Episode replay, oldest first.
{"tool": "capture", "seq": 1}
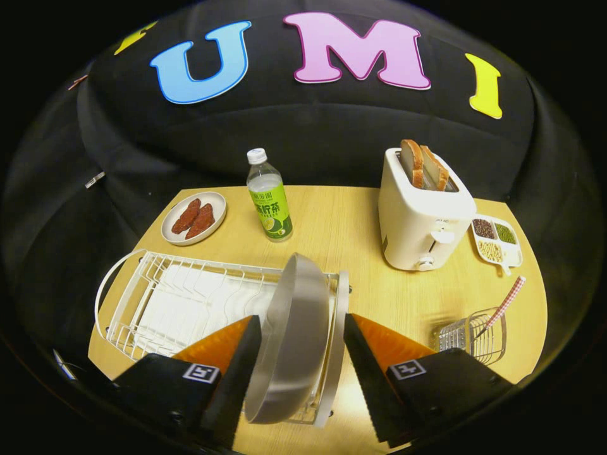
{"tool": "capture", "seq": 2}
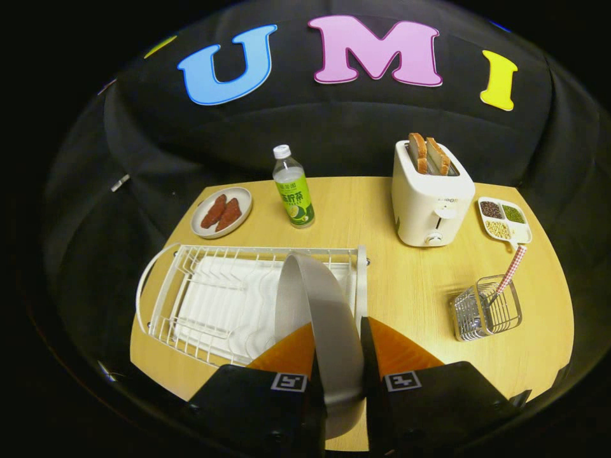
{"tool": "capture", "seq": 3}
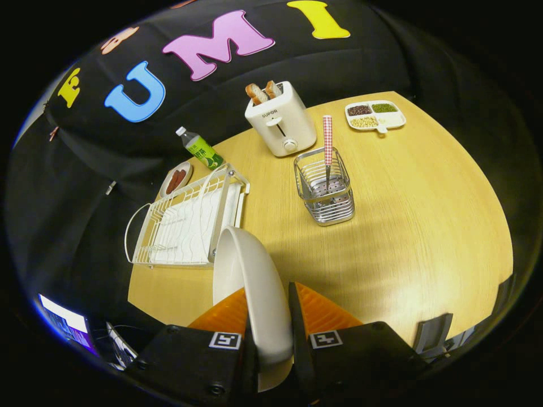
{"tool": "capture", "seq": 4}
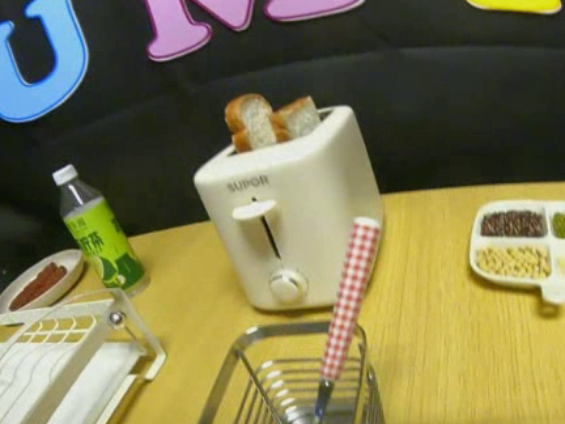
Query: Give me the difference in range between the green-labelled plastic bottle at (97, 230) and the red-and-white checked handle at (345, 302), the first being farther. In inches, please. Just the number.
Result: 12.2
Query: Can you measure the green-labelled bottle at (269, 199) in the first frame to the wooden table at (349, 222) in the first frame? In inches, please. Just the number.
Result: 7.7
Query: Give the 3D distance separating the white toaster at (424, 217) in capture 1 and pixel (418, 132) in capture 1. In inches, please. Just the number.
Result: 15.4
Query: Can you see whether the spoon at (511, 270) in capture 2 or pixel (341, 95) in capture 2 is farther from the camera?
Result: pixel (341, 95) in capture 2
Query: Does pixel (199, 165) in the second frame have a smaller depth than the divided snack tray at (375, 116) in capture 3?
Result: No
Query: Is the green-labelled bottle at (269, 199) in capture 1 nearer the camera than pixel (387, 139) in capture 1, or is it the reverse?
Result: green-labelled bottle at (269, 199) in capture 1
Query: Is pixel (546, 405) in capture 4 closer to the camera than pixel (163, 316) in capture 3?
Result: Yes
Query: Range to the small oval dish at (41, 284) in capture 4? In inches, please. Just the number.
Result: 26.4
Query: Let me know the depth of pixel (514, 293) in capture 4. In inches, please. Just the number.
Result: 12.4
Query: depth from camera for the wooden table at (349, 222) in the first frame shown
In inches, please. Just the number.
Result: 17.6
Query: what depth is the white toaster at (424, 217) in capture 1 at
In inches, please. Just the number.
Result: 9.3
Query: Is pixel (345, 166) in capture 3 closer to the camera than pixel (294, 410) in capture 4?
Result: No
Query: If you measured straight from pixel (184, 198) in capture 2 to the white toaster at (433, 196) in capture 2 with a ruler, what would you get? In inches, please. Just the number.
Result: 37.3
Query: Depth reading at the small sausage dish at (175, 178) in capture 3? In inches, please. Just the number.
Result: 28.3
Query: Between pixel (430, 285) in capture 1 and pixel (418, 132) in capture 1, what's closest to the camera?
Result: pixel (430, 285) in capture 1
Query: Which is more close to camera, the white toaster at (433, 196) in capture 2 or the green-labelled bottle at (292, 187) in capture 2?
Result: white toaster
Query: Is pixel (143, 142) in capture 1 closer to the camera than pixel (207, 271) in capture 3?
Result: No
